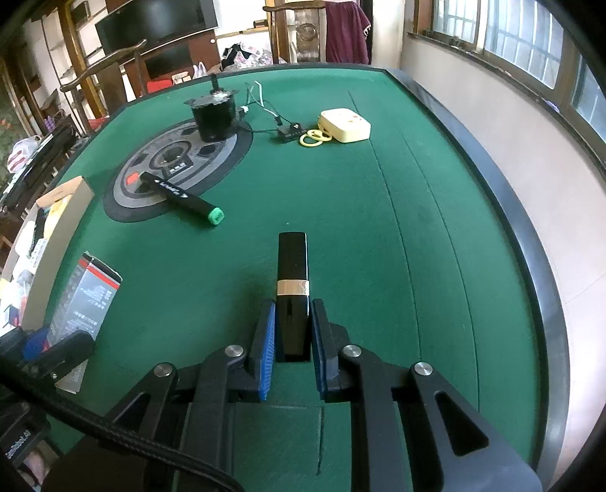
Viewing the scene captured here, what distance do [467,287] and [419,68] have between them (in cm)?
171.0

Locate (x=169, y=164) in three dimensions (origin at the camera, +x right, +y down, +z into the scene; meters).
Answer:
(-0.152, -0.108, 0.251)

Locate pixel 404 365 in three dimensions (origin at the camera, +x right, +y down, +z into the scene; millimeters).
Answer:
(70, 71, 119)

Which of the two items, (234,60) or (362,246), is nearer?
(362,246)

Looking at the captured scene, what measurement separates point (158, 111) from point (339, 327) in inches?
21.62

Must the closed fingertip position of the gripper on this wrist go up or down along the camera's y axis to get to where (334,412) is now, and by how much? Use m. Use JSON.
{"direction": "down", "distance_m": 0.056}

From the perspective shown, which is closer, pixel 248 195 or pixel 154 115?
pixel 248 195

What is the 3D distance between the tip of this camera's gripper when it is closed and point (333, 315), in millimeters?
29

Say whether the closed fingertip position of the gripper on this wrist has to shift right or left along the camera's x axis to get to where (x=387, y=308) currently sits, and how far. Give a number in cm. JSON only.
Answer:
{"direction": "right", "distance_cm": 6.2}

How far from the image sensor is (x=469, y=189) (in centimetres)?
19.4

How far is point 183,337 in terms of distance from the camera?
14.1 centimetres

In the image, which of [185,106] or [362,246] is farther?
[185,106]

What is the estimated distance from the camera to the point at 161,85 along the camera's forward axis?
156.0 cm

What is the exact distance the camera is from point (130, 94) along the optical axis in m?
1.600

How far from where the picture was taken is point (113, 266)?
177mm

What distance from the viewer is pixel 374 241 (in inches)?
6.64

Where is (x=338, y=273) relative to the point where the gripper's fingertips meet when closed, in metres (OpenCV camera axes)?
(0.031, -0.021, 0.029)

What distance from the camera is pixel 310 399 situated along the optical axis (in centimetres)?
11.6

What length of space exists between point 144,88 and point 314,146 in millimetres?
1118

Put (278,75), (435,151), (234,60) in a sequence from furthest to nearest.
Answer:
(234,60), (278,75), (435,151)

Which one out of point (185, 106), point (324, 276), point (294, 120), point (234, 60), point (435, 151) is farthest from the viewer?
point (234, 60)

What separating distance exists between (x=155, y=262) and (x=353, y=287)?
15.9cm

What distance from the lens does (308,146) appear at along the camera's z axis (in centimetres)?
24.0

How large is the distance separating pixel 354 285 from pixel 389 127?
234 millimetres

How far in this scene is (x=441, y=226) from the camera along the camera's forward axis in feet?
0.560

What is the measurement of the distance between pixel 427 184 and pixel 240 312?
0.207m

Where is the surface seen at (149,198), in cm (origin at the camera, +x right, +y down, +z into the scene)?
(-15.6, -5.8, 22.0)
